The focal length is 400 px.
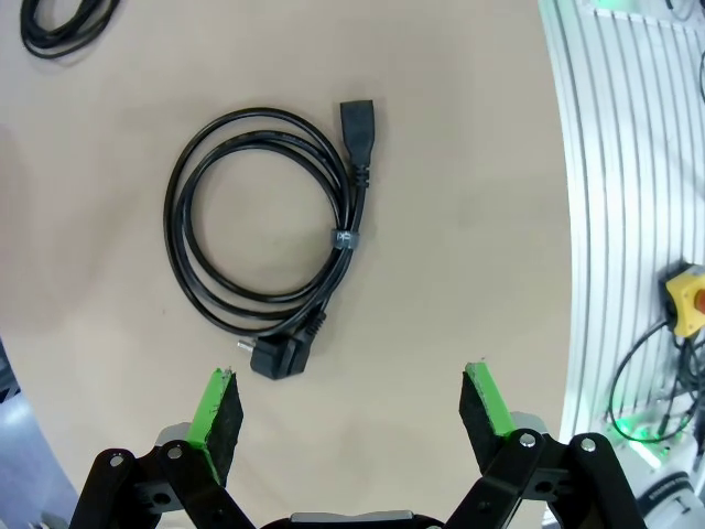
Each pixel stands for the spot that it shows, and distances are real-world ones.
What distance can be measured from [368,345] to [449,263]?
0.092m

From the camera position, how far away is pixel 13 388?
1.329m

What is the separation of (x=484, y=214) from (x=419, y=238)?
0.177 feet

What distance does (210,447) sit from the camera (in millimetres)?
106

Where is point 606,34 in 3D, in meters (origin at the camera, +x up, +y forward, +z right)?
(0.302, 0.366, 0.325)

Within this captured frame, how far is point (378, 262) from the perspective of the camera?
0.303 metres

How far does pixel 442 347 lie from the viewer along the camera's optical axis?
320 millimetres

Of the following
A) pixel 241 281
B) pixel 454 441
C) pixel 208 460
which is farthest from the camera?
pixel 454 441

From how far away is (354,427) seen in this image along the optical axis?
1.121 feet

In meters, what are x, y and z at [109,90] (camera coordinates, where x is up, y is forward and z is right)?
(0.153, 0.269, -0.203)

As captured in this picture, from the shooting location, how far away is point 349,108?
0.260 m

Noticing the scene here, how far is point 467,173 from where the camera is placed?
11.15 inches

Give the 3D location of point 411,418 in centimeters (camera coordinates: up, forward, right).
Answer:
(-13.0, 33.8, 5.4)

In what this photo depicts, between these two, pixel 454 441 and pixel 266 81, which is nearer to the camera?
pixel 266 81

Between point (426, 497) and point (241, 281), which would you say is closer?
point (241, 281)

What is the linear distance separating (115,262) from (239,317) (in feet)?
0.407

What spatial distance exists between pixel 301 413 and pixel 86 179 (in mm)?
283

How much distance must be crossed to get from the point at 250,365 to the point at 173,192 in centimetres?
15.7

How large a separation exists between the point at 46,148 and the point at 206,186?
0.178 m

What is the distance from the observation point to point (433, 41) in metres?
0.258

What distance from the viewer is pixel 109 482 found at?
7.8cm

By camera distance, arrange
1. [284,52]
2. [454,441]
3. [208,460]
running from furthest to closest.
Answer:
1. [454,441]
2. [284,52]
3. [208,460]
